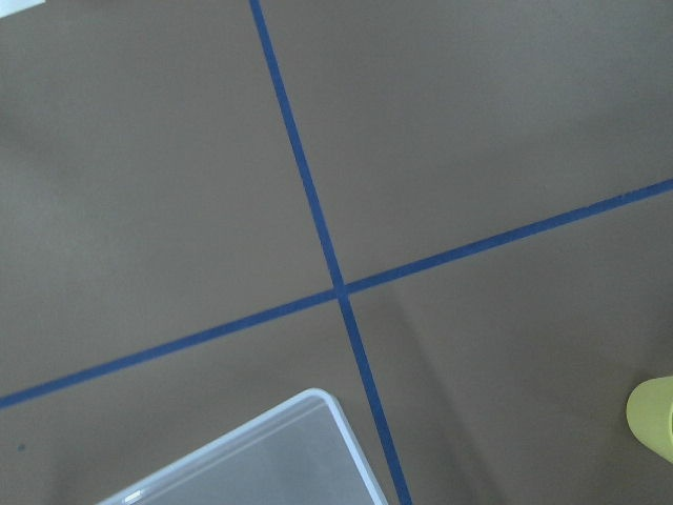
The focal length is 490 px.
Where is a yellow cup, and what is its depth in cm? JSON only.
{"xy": [650, 400], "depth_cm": 37.2}
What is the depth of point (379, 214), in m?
0.476
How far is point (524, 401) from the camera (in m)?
0.417
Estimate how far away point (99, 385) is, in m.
0.461
